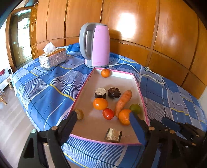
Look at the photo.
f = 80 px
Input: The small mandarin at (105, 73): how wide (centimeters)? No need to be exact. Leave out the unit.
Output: 4
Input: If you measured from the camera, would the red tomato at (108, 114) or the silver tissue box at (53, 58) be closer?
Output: red tomato
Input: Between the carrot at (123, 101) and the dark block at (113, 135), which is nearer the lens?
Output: dark block
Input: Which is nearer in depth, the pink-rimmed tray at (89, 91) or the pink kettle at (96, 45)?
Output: pink-rimmed tray
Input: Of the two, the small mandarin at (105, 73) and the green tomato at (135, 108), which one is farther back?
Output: small mandarin
